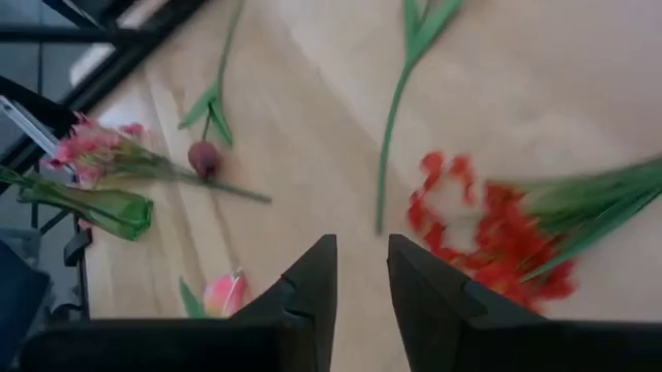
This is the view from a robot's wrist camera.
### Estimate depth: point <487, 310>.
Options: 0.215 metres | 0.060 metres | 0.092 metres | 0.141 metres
0.060 metres

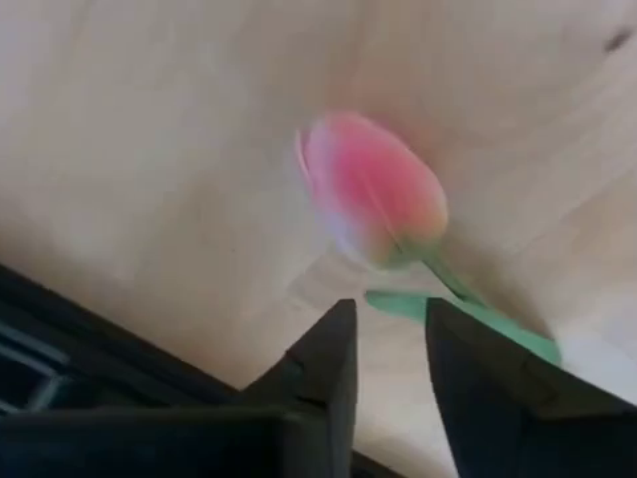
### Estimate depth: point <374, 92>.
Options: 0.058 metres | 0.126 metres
0.126 metres

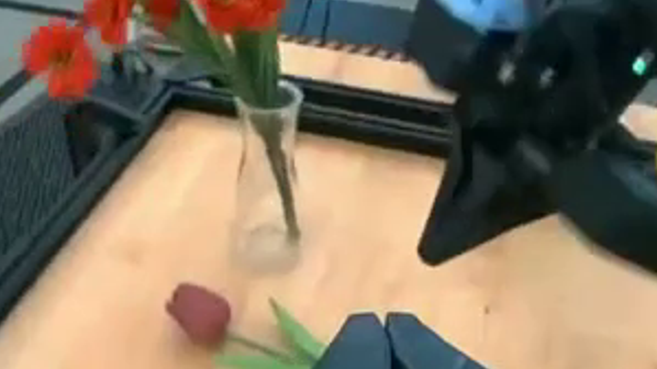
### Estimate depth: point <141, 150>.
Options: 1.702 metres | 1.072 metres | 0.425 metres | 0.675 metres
0.675 metres

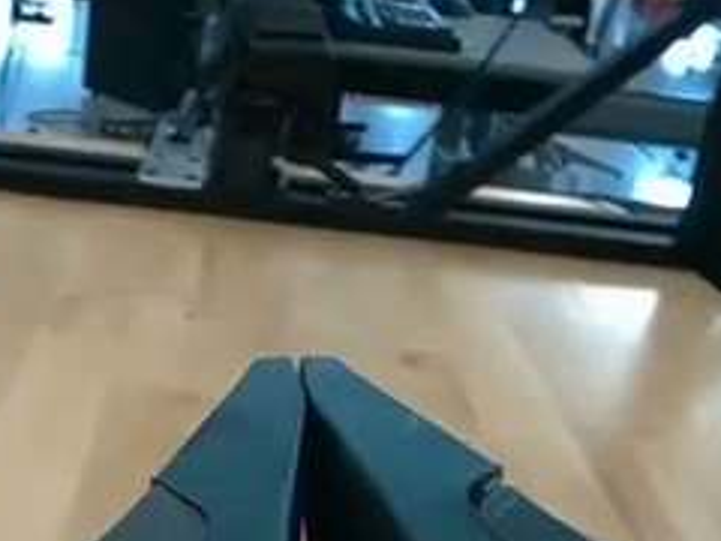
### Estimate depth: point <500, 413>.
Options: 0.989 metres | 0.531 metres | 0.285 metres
0.531 metres

